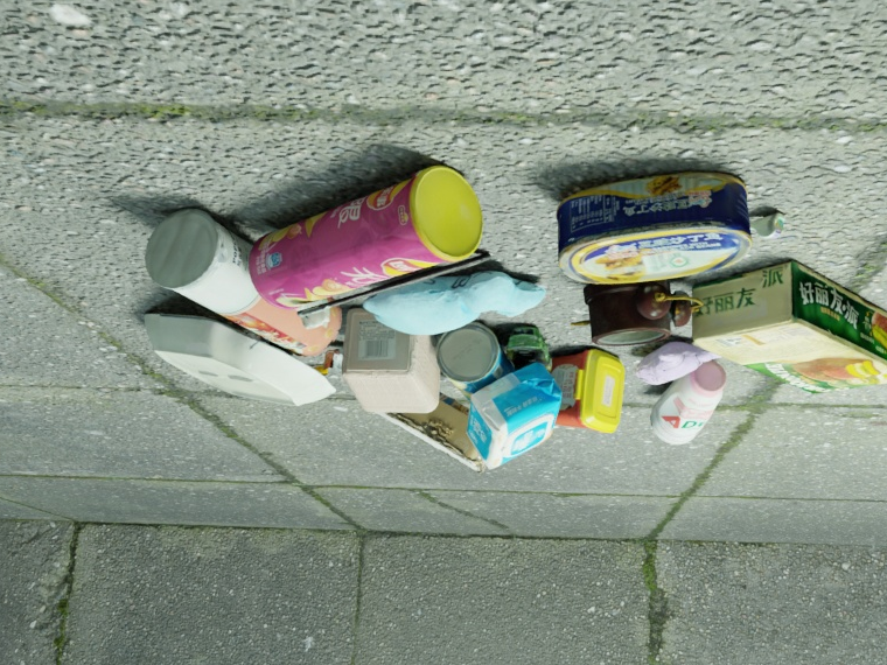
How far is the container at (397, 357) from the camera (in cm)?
114.8
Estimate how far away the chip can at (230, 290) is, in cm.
97.1
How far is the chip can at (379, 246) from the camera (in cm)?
85.5
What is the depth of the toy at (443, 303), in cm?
102.4
